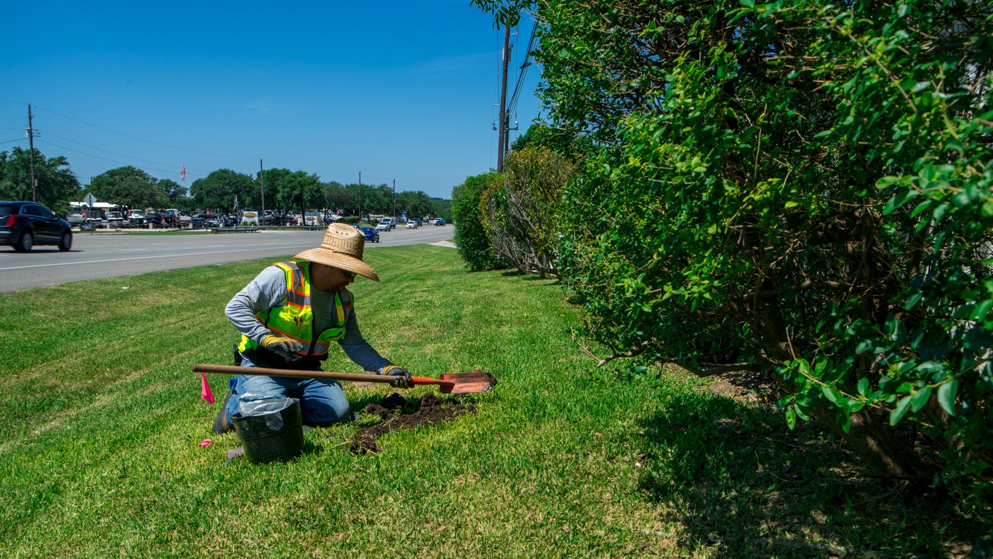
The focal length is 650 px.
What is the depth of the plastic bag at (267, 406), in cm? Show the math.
Edges: (237, 403), (297, 401)
True span ≈ 38.4 cm
Span in pixels = sqrt((297 - 237)^2 + (403 - 401)^2) = 60 px
Distance = focal length * true span / span in pixels = 650 * 38.4 / 60 = 416.0 cm
